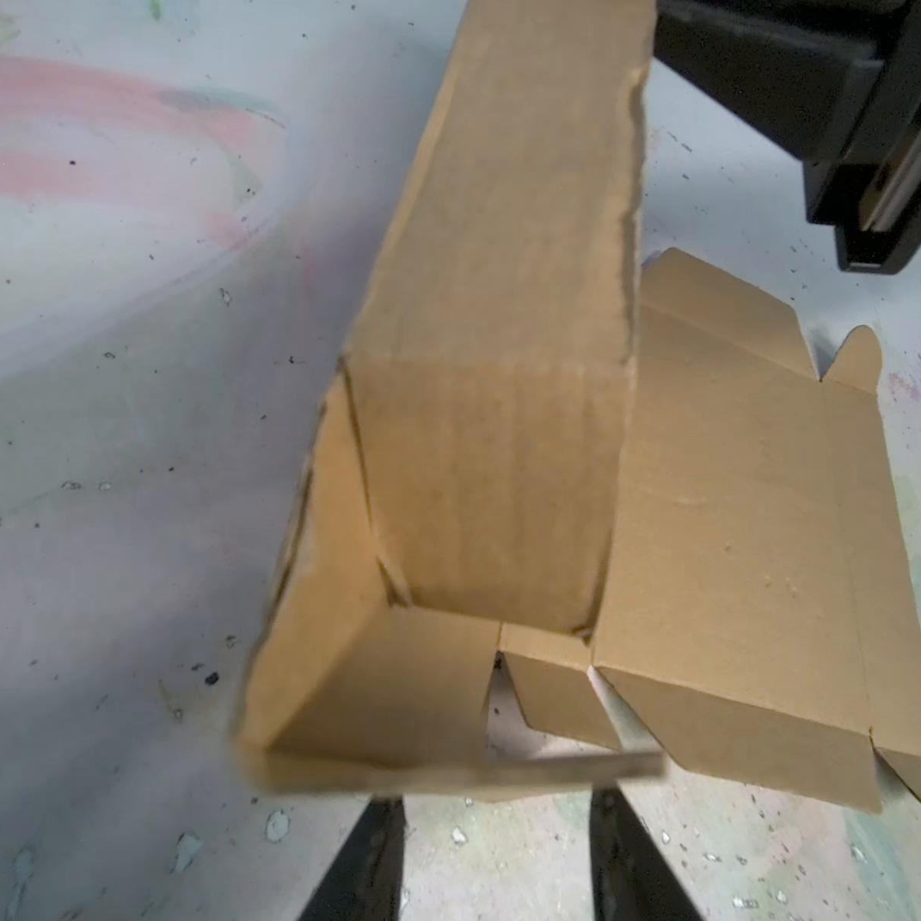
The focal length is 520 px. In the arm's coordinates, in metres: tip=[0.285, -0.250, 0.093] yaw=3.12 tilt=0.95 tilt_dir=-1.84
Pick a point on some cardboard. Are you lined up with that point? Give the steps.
Cardboard: at (755, 635)
Where the gripper would land, going straight down: (400, 787)
Offset right in the image ≈ 0.149 m
Offset up in the image ≈ 0.052 m
Image right, in the arm's axes = (cos(yaw), sin(yaw)) = (cos(3.12), sin(3.12)) = (-1.000, 0.022)
Image up, in the arm's axes = (-sin(yaw), cos(yaw)) = (-0.022, -1.000)
Move = offset right × image right + offset up × image up = 0.149 × (-1.000, 0.022) + 0.052 × (-0.022, -1.000) = (-0.150, -0.049) m
Goal = tip + move = (0.285, -0.250) + (-0.150, -0.049) = (0.135, -0.299) m
Length of the move = √((-0.150)² + (-0.049)²) = 0.158 m
Lined up (within 0.02 m)? 0.158 ≥ 0.02, so no
